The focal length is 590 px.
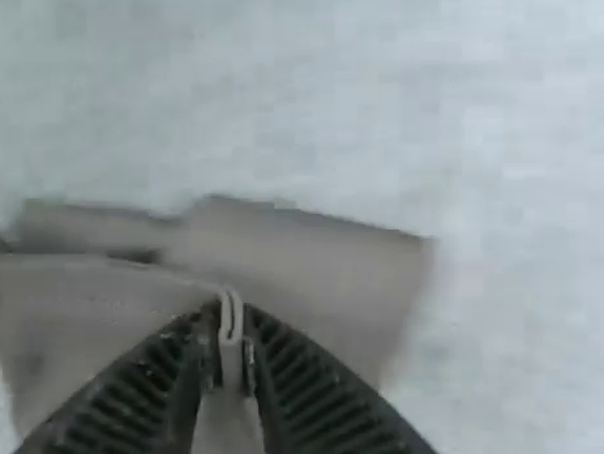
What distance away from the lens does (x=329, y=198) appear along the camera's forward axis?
18.0cm

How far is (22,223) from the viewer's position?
0.556 ft

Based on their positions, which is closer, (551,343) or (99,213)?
(99,213)

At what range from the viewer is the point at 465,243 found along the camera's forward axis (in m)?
0.193

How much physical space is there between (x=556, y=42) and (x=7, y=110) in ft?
0.501

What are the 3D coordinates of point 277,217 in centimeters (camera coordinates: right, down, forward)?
(-0.7, -0.3, 17.5)

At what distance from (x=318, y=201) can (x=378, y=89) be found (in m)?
0.037

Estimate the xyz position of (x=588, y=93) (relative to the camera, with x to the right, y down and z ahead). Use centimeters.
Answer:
(8.3, -3.9, 17.9)

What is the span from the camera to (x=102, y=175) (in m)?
0.169

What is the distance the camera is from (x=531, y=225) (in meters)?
0.194

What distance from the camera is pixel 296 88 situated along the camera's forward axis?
16.7 centimetres

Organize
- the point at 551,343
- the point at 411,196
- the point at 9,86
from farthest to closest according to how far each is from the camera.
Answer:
the point at 551,343, the point at 411,196, the point at 9,86

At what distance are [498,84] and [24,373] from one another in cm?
16.1

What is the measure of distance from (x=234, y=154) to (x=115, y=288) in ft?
0.167

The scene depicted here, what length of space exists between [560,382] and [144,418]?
0.581 feet

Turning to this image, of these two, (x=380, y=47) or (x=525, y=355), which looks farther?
(x=525, y=355)

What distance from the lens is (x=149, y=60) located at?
15.9cm

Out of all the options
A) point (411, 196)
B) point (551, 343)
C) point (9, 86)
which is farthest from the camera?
point (551, 343)

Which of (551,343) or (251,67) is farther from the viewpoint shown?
(551,343)

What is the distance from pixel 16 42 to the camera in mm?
153

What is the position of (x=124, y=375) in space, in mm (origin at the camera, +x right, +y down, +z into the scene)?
(-31, 26, 103)

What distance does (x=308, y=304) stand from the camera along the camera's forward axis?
6.97 inches
